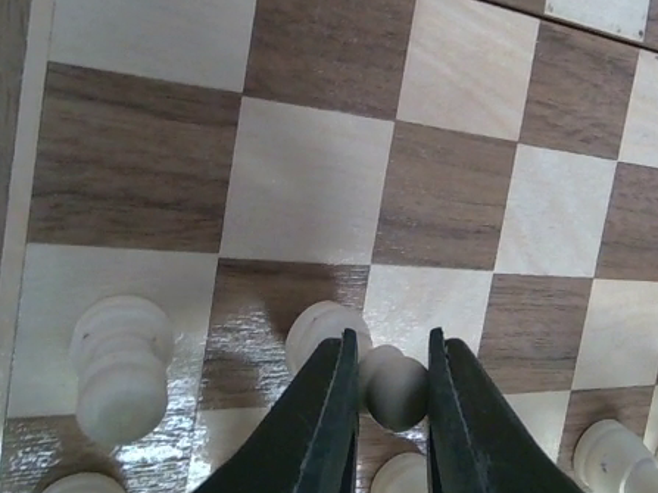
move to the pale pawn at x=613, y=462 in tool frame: right: 2 inches, then down: 2 inches, then forward: 1 inch
